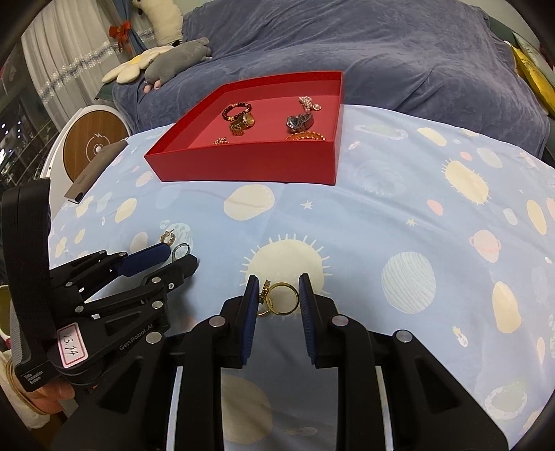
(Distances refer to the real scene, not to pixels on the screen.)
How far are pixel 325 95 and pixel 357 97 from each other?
0.36 meters

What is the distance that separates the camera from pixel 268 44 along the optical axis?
792 mm

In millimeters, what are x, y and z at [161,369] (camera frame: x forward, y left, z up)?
(51, 39, -48)

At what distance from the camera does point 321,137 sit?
234 mm

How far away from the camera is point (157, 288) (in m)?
0.12

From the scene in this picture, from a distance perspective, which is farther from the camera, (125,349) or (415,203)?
(415,203)

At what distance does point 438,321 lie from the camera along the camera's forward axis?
10.7 centimetres

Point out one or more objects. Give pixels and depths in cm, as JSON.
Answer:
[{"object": "dark watch", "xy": [299, 122], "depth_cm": 25.7}, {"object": "brown box", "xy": [97, 170], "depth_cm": 37.3}]

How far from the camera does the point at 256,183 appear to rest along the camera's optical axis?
0.22 m

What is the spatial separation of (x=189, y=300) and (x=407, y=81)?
790 millimetres

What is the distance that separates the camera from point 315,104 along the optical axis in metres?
0.29

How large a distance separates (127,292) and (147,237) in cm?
11.8

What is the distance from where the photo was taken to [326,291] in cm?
14.2

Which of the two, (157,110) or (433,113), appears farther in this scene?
(157,110)

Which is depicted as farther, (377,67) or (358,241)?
(377,67)

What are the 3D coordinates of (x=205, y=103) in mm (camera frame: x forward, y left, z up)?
(324, 131, 219)

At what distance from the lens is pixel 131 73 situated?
30.30 inches

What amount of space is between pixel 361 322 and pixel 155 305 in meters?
0.13
